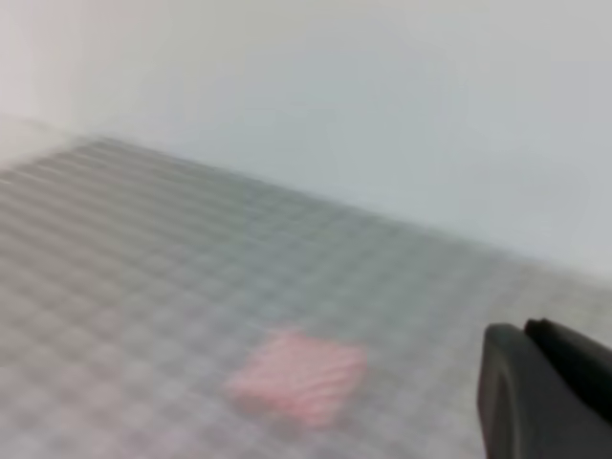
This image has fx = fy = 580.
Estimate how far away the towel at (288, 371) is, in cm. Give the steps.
Real size ≈ 11.2 cm
Opposite edges: (248, 357), (350, 394)
Size in the image = √((350 − 248)² + (394 − 357)²) = 109 px
Distance from the camera = focal length × real size ÷ size in the image = 580 × 11.2 ÷ 109 = 59.6 cm
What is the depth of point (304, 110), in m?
0.879
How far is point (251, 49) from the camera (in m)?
0.885
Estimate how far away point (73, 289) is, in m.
0.708
